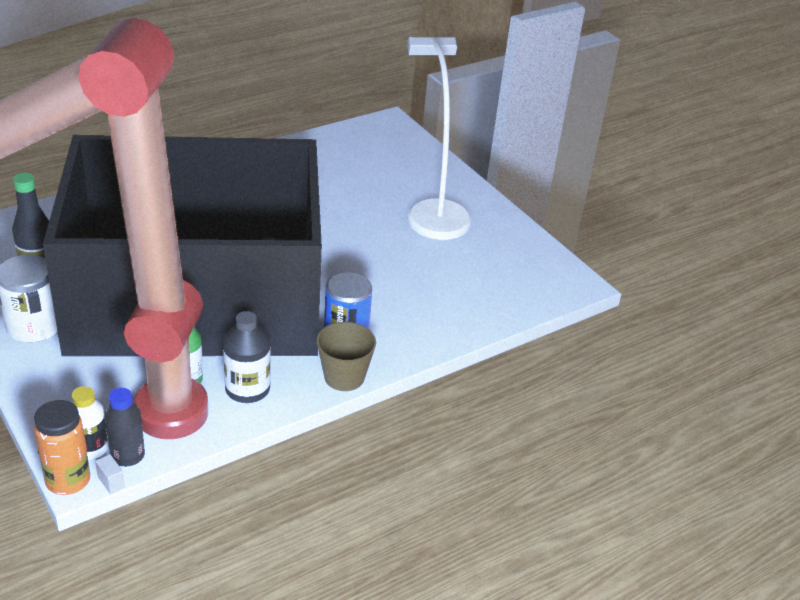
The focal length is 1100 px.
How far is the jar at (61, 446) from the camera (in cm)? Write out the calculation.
True size ≈ 5.9 cm
Edges: (39, 451), (85, 442)
Size in pixels = √((85 - 39)² + (451 - 442)²) = 47 px
Depth = focal length · true size / size in pixels = 1100 · 5.9 / 47 = 138.1 cm
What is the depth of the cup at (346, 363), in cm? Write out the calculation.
True size ≈ 10.7 cm
Edges: (346, 322), (346, 390)
Size in pixels = 390 - 322 = 68 px
Depth = focal length · true size / size in pixels = 1100 · 10.7 / 68 = 173.1 cm
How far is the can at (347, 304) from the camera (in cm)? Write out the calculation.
True size ≈ 7.9 cm
Edges: (347, 321), (348, 273)
Size in pixels = √((348 - 347)² + (321 - 273)²) = 48 px
Depth = focal length · true size / size in pixels = 1100 · 7.9 / 48 = 181.0 cm
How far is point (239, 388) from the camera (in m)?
1.648
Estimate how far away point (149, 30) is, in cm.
127.5
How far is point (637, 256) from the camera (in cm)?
346.0
